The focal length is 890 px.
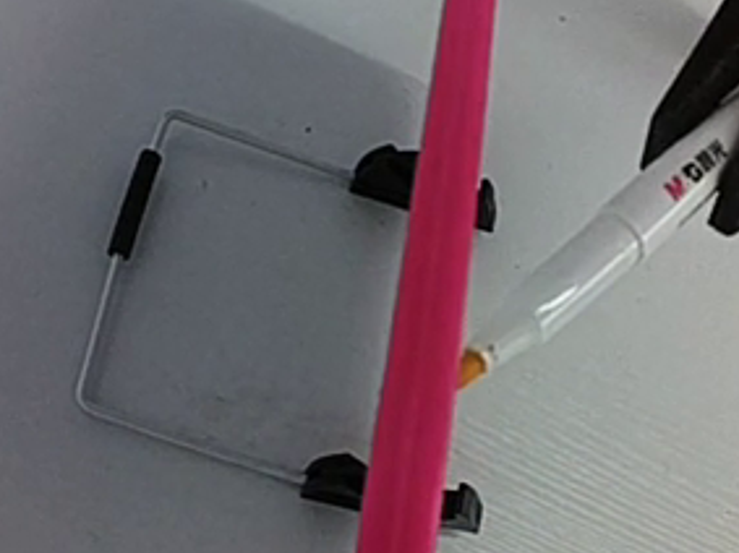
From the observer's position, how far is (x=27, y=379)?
34.1cm

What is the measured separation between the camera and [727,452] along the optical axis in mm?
439

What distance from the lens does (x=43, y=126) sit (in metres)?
0.398

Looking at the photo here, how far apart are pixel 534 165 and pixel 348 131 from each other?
0.357 ft

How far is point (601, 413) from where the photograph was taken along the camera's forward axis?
16.71 inches

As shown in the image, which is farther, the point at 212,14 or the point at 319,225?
the point at 212,14

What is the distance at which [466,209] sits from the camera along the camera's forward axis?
0.282 ft

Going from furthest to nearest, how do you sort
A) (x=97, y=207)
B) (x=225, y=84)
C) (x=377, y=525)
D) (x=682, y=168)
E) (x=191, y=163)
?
1. (x=225, y=84)
2. (x=191, y=163)
3. (x=97, y=207)
4. (x=682, y=168)
5. (x=377, y=525)

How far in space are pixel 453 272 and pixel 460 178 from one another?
11mm

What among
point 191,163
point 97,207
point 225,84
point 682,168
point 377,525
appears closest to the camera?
point 377,525

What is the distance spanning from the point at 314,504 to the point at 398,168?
0.174 m

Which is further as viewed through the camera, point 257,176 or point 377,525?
point 257,176

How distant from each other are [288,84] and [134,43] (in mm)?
84

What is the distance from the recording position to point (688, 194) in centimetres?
12.5

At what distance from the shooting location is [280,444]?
36.5 cm

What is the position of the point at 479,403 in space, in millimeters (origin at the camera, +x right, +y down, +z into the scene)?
(50, 58, 405)

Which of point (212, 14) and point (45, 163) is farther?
point (212, 14)

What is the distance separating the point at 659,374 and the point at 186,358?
0.794 ft

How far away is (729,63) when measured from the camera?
0.462ft

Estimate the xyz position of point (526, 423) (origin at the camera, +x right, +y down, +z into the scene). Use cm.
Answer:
(7.3, 6.9, 40.8)

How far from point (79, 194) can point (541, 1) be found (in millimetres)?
340

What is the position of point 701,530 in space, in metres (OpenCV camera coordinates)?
(0.164, 0.128, 0.409)

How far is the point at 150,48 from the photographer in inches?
17.34
